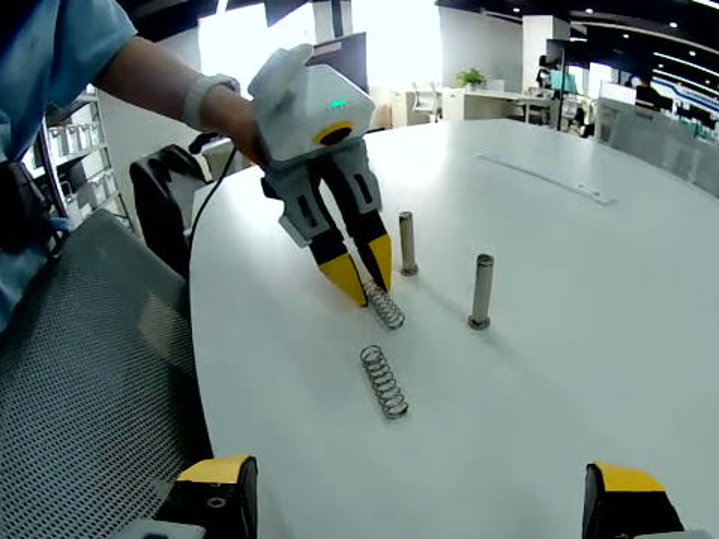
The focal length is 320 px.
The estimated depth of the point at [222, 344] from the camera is 25 centimetres.
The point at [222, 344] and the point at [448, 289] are 20 centimetres apart.
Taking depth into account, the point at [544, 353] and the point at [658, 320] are 13 centimetres apart.
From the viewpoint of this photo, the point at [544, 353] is 19 centimetres away.
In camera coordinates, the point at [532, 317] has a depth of 22 centimetres.
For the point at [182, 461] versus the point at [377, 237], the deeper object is the point at [377, 237].
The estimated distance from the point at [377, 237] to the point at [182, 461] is 23 centimetres.
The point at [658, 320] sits 19 centimetres from the camera.
